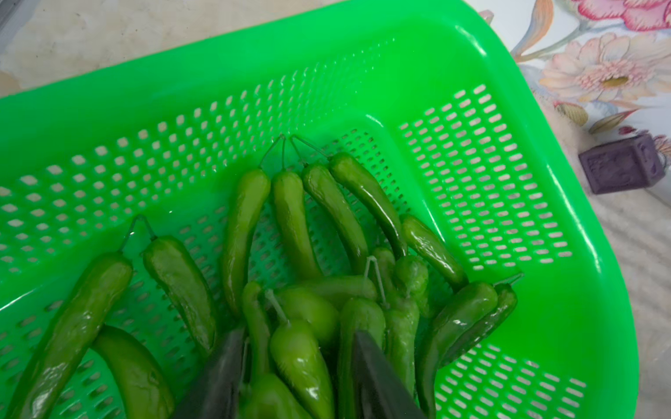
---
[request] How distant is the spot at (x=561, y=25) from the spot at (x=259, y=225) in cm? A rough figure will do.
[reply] 37 cm
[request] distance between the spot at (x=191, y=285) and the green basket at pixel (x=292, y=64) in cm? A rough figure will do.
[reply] 11 cm
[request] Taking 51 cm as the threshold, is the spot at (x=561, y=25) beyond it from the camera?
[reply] no
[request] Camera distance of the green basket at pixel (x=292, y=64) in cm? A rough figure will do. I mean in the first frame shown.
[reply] 13 cm
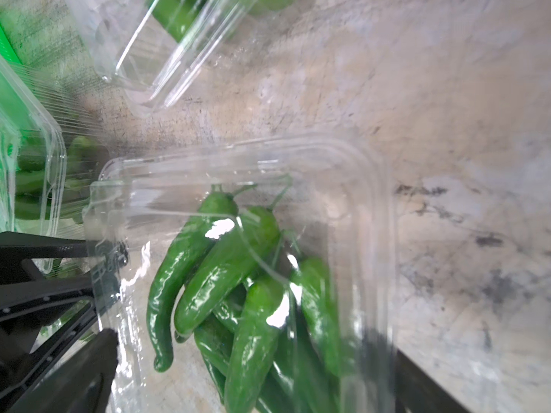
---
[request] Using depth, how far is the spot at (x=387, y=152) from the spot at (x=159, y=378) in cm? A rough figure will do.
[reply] 25 cm
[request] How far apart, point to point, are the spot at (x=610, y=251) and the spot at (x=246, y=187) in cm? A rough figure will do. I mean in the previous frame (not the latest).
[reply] 24 cm
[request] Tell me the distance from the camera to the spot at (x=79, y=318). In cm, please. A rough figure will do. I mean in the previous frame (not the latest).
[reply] 12 cm
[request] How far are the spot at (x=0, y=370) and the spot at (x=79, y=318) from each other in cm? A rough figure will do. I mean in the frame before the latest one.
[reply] 5 cm
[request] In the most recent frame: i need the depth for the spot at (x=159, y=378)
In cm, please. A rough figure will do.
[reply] 22 cm
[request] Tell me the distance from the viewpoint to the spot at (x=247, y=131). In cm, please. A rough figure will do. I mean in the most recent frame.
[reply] 15 cm
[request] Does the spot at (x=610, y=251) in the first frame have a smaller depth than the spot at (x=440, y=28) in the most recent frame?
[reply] no
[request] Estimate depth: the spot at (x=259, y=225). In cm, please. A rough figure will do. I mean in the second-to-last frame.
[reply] 19 cm
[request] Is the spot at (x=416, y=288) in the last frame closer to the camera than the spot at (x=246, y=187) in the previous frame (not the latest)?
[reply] yes
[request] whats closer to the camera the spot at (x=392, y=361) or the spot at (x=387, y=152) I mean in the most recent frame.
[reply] the spot at (x=392, y=361)
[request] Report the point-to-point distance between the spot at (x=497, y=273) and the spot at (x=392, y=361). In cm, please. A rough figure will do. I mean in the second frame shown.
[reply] 6 cm
